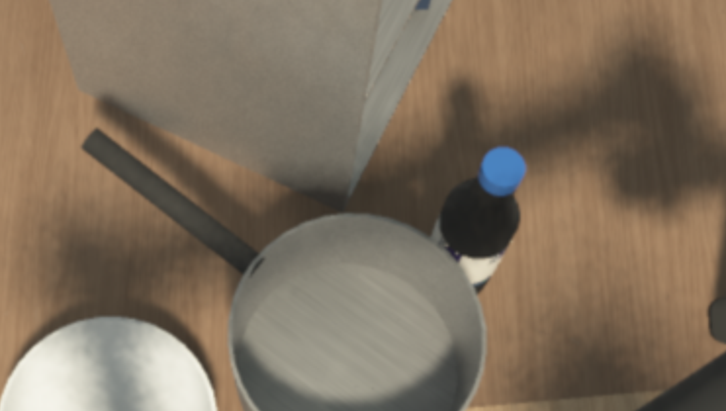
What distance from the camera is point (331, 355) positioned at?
40.89 inches

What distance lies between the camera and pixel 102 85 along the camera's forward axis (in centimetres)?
107.8

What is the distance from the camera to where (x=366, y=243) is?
1.020 meters

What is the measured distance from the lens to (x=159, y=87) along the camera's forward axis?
1.023 m

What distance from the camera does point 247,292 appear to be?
3.196 ft

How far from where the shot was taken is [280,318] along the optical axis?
41.22 inches

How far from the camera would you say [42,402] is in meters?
0.992
